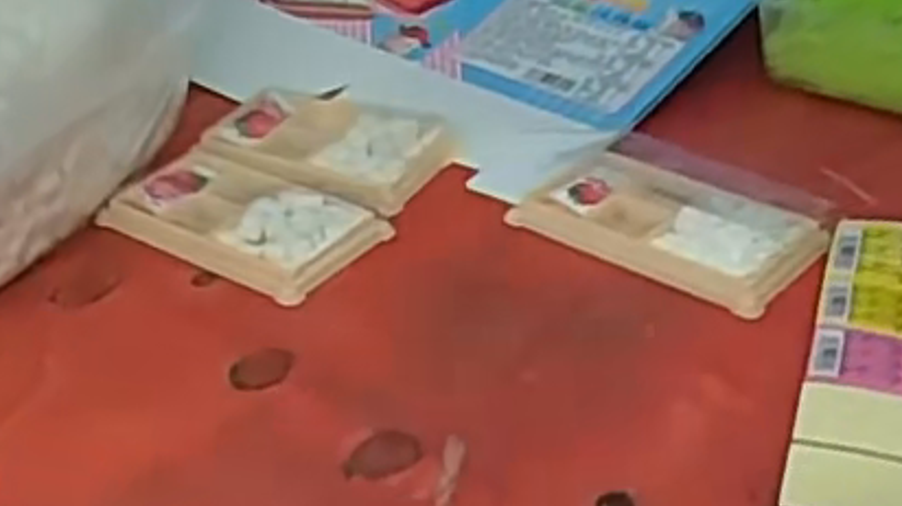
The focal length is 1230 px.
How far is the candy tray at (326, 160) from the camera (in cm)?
68.8
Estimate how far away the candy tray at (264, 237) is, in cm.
63.1
